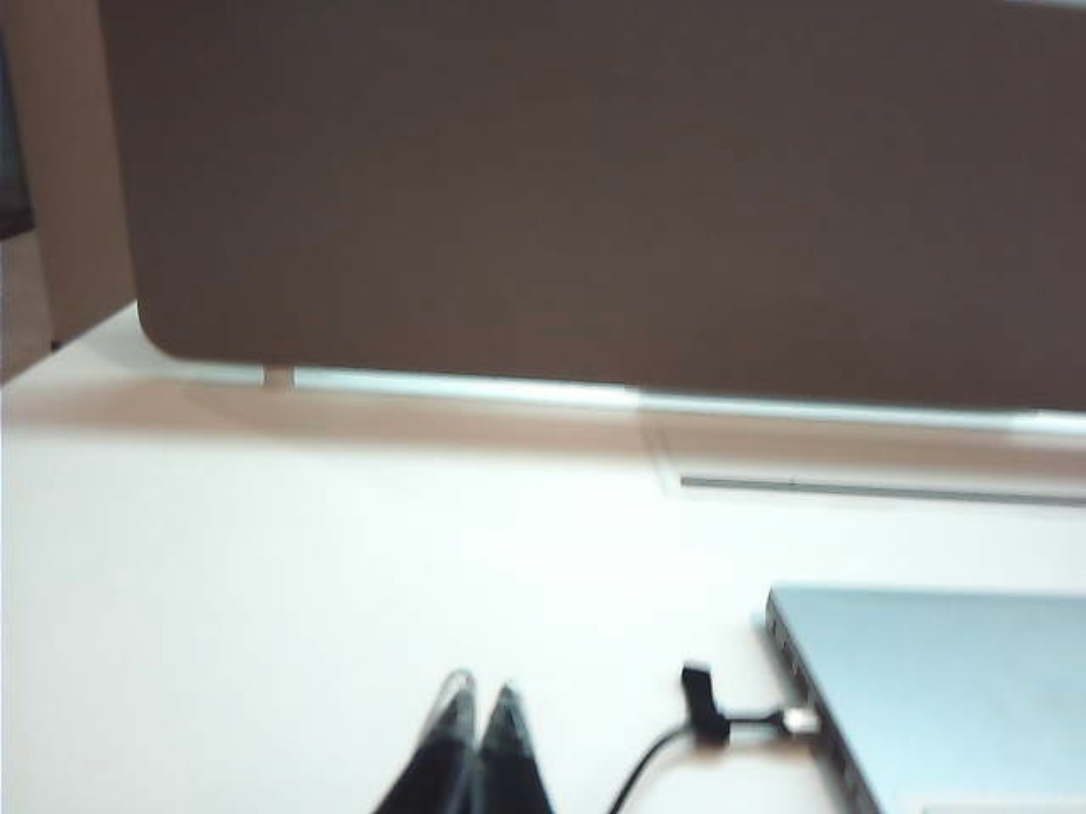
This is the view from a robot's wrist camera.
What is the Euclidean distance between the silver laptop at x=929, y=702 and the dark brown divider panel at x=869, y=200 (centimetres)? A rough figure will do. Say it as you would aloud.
thirty-eight centimetres
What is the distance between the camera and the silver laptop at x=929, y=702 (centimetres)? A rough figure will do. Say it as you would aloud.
thirty-four centimetres
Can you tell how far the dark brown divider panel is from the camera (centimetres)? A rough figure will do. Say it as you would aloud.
fifty-eight centimetres
